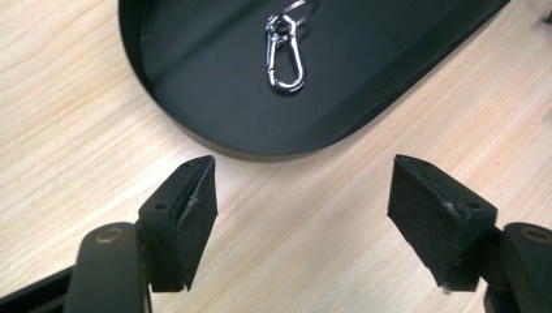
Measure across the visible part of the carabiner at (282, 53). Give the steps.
Physical size ≈ 2.0 cm
Endpoints: (266, 54), (299, 53)
Size in pixels = √((299 - 266)² + (54 - 53)²) = 33 px
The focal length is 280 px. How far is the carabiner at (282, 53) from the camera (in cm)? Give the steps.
Distance from the camera = focal length · physical size / size in pixels = 280 · 2.0 / 33 = 17.0 cm
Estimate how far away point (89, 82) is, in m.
0.159
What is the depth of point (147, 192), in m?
0.155
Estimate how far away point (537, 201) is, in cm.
19.1
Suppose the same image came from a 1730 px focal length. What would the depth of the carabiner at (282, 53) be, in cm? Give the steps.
Distance from the camera = focal length · physical size / size in pixels = 1730 · 2.0 / 33 = 104.8 cm
